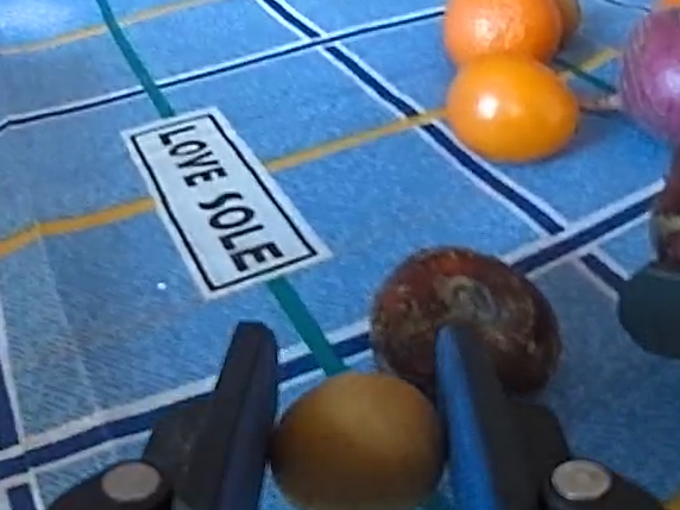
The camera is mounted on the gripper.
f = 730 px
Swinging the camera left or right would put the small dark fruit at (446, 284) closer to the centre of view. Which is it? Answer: right
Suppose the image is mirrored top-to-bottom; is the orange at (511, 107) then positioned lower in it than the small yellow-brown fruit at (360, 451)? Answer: yes
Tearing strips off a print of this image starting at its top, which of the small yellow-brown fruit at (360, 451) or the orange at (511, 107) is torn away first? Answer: the orange
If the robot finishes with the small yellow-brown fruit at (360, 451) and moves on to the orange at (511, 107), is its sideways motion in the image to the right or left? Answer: right
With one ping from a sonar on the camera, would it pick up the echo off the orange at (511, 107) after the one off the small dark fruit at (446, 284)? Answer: yes
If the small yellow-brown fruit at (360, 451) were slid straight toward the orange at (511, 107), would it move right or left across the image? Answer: right
